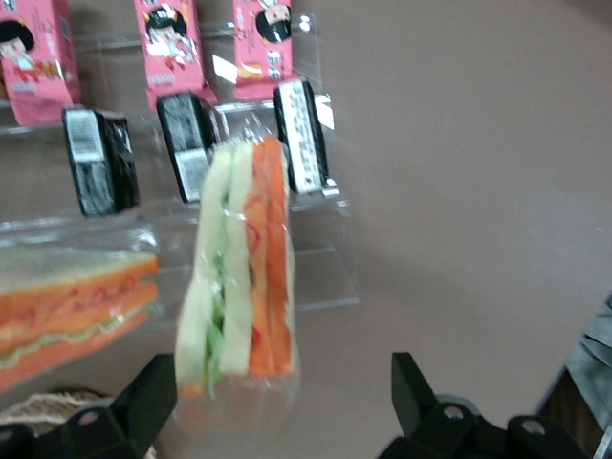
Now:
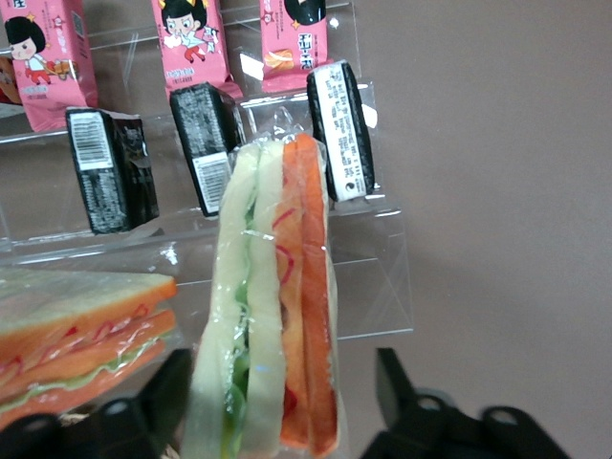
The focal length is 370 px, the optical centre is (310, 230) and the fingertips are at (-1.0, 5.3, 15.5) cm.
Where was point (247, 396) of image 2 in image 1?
[223, 333]
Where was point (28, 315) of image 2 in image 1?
[37, 277]
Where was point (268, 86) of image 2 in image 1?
[239, 93]
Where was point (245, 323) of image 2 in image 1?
[221, 282]
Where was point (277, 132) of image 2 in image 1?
[248, 134]
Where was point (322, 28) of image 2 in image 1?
[288, 46]
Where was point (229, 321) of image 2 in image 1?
[209, 280]
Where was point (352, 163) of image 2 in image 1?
[310, 162]
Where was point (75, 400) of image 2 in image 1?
[76, 352]
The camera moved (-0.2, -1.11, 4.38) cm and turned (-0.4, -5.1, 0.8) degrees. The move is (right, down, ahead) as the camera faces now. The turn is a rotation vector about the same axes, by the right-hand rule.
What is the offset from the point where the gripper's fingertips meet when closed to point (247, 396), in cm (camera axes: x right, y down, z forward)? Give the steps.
In image 1: (223, 333)
Lens distortion: small
Without the rotation = (223, 333) rotated by (0.4, 5.1, -0.8) degrees = (259, 330)
Shift in y = 330 - 396 = -66 px
Pixels from centre = 330 - 230 = 100 px
Depth = (focal length · move down - pixels from centre · move ahead) / shift = (370 · (-1.11) - 100 · 4.38) / (-66) = (-410.7 - 438) / (-66) = -848.7 / (-66) = 12.9 cm
Right of the camera = (x - centre x) · depth / focal length = (247 - 310) · 12.9 / 370 = -2.2 cm
Down from the camera = (y - centre y) · depth / focal length = (396 - 230) · 12.9 / 370 = 5.8 cm
From the fingertips = (right, down, depth) - fingertips = (-2.2, 5.8, 12.9) - (-1.0, 5.3, 15.5) = (-1.2, 0.5, -2.6) cm
If I closed now, would that point be between the fingertips? maybe
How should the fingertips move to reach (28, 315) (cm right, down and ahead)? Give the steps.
In image 1: (37, 277)
Lens distortion: small
Without the rotation = (37, 277) rotated by (0.4, 5.1, -0.8) degrees = (86, 275)
Shift in x = 86 - 28 = 58 px
Pixels from centre = 86 - 310 = -224 px
Depth = (focal length · move right - pixels from centre · move ahead) / shift = (370 · (-0.2) - (-224) · 4.38) / 58 = (-74 - (-981.12)) / 58 = 907.12 / 58 = 15.6 cm
Right of the camera ≈ -12.1 cm
Down from the camera ≈ 3.6 cm
From the fingertips = (right, down, depth) - fingertips = (-12.1, 3.6, 15.6) - (-1.0, 5.3, 15.5) = (-11.1, -1.7, 0.1) cm
If I closed now, would that point be between the fingertips? no
